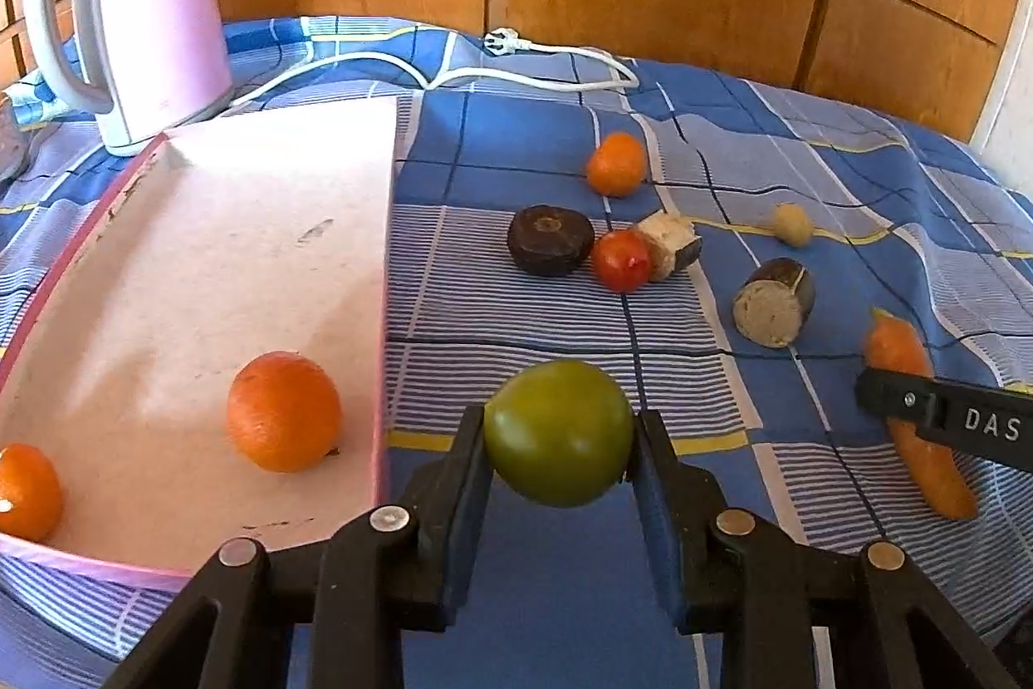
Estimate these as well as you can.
Someone meant to say 'the right one' of the red tomato located at column 621, row 258 and the pink kettle, as the camera sees them, but said 'the left one' by mistake. Which did they intend, the pink kettle or the red tomato located at column 621, row 258? -> the red tomato
If a bug swapped left and right in a detector, which object would it wrongly call the right one, the pink kettle or the dark round fruit located at column 552, row 239? -> the pink kettle
